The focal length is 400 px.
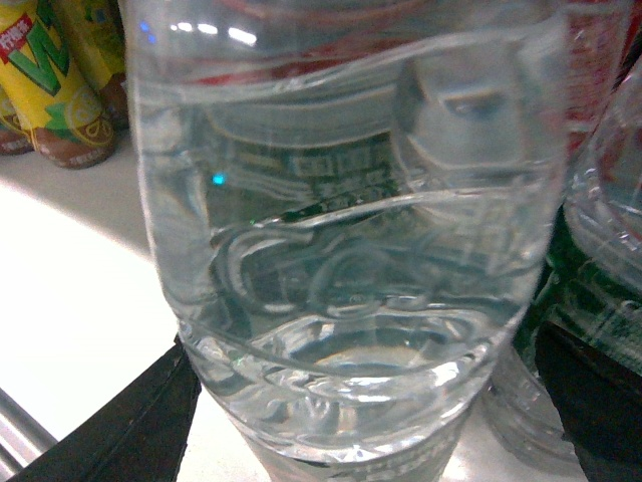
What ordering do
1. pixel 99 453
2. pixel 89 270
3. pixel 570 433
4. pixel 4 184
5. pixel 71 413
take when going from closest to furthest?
pixel 99 453, pixel 570 433, pixel 71 413, pixel 89 270, pixel 4 184

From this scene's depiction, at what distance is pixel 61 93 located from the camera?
1.051ft

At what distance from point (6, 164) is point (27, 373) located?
0.831 feet

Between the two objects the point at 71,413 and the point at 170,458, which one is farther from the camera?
the point at 71,413

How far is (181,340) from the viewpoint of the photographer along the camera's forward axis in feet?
0.30

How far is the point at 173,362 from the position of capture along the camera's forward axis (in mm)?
84

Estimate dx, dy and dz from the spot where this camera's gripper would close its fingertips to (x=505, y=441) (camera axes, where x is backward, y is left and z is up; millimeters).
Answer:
(-77, -70, -64)

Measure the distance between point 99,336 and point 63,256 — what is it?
8.8 cm

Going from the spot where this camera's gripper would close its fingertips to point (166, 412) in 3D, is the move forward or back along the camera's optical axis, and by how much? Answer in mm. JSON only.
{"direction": "back", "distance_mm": 22}

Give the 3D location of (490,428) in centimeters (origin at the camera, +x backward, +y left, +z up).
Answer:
(-18.2, -7.4, -8.2)

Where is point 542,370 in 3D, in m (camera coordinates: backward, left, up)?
(-0.096, -0.051, -0.029)

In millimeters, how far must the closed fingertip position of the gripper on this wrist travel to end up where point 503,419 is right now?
108

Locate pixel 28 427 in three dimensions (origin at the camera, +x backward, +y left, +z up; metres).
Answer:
(-0.206, 0.155, -0.093)

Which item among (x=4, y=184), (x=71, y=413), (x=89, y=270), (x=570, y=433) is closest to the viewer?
(x=570, y=433)

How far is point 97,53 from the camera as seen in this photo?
346 mm

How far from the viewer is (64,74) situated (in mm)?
315

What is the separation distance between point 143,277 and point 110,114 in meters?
0.20

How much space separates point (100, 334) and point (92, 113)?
0.686 feet

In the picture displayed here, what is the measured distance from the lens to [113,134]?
0.38 metres

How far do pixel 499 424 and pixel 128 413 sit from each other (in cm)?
16.0

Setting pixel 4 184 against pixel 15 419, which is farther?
pixel 4 184

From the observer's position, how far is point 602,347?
0.340 ft

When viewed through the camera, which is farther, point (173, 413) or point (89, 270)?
point (89, 270)

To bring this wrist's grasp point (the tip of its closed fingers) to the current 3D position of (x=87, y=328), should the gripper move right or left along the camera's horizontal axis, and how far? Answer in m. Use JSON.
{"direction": "left", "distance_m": 0.157}

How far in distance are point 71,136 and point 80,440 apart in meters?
0.35

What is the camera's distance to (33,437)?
7.99 inches

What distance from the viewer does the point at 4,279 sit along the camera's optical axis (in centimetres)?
27.7
